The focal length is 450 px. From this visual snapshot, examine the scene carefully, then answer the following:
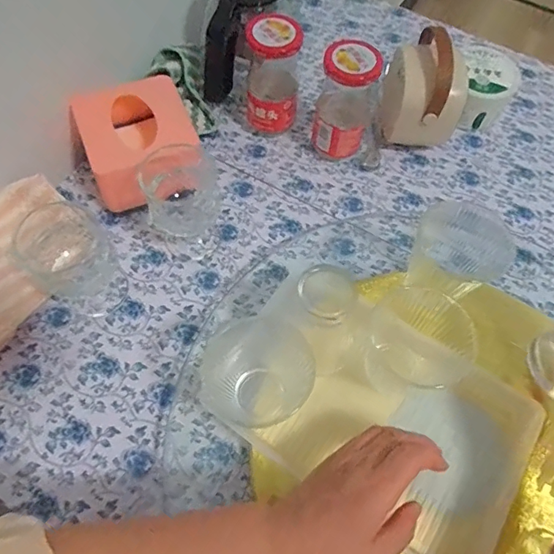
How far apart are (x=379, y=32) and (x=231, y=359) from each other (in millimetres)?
552

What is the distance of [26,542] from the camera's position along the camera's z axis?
10.21 inches

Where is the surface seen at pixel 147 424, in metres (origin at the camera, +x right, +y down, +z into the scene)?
(-0.116, 0.132, 0.402)

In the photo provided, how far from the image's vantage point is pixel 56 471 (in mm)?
383

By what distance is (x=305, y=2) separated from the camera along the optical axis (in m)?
0.670

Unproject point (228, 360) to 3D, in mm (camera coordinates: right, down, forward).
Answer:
(-42, 72, 387)

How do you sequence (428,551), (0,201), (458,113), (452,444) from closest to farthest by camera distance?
1. (428,551)
2. (452,444)
3. (0,201)
4. (458,113)

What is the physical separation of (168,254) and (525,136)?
1.558ft

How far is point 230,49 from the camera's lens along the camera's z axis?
52.2 centimetres

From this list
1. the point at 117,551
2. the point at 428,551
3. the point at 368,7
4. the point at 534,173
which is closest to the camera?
the point at 117,551

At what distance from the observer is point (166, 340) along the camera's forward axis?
1.433ft

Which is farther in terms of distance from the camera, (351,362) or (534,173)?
(534,173)

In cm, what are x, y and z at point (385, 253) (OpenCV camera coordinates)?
(11.7, -2.6, 48.7)

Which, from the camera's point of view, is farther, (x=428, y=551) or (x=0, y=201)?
(x=0, y=201)

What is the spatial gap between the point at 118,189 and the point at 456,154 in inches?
15.83

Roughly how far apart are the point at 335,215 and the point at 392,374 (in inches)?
7.87

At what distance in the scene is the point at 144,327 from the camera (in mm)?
442

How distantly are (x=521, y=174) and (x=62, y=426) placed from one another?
576mm

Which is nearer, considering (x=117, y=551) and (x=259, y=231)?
(x=117, y=551)

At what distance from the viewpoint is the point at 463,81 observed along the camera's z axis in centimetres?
47.3

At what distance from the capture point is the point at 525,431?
1.187 feet

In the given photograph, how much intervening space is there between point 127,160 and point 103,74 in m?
0.097

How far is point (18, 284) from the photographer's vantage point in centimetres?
42.8
